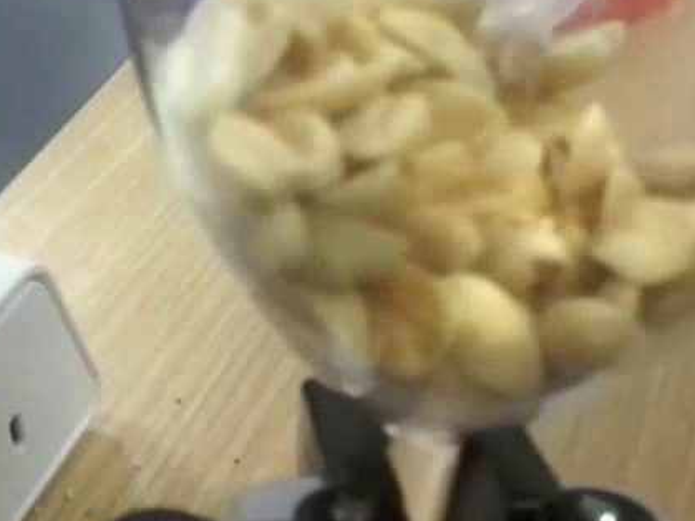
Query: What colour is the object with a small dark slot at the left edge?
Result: It is white.
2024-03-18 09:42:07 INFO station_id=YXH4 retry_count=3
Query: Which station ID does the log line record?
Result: Station ID YXH4
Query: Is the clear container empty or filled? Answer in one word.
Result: Filled
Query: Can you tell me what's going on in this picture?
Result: A clear container of pale, nut-like pieces is seen close up above a light wood-grain surface, with dark gripper fingers below it and a white object at the left.
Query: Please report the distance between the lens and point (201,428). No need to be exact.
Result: Roughly 0.27 m.
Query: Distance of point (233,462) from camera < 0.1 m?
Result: No.
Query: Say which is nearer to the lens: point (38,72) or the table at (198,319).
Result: The table at (198,319).
